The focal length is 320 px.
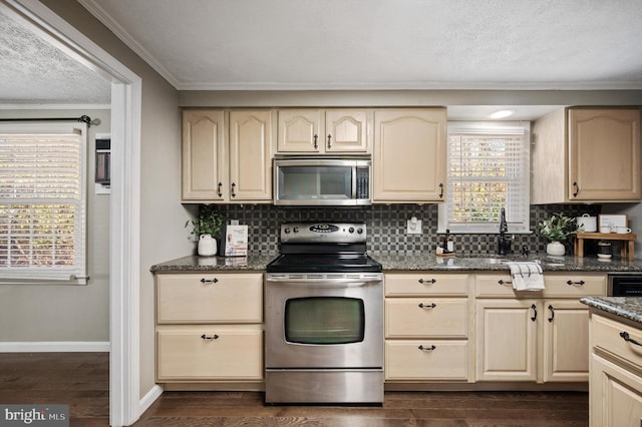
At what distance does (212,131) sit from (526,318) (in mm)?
2726

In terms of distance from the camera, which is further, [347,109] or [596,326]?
[347,109]

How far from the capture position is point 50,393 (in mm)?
2273

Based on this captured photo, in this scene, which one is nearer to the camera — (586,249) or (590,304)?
(590,304)

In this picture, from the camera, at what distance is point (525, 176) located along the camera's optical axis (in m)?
2.92

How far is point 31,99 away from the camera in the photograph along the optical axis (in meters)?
2.88

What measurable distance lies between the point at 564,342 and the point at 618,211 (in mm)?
1356

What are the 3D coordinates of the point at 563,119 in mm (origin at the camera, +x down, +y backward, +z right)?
(-747, -2514, 1931)

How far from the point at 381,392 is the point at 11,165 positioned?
3.78 metres

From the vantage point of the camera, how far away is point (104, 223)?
2988 millimetres

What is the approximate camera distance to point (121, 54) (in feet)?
6.09

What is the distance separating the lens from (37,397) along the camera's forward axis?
2.23m

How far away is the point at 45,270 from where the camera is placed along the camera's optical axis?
2.96 metres

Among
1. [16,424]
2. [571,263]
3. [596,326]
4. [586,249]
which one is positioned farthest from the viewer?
[586,249]

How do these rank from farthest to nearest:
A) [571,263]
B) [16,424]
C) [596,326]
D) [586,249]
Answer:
[586,249] → [571,263] → [16,424] → [596,326]

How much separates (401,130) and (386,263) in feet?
3.50

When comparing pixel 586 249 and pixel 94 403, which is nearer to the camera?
pixel 94 403

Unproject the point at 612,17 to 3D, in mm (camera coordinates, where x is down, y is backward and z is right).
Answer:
(-1024, -1647, 1522)

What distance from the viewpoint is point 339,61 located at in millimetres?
2145

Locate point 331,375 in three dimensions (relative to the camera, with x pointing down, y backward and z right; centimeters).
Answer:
(109, -211, 7)

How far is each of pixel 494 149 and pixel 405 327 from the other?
1868 millimetres

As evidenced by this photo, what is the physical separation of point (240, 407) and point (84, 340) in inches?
75.7

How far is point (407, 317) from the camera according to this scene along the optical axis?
220 cm
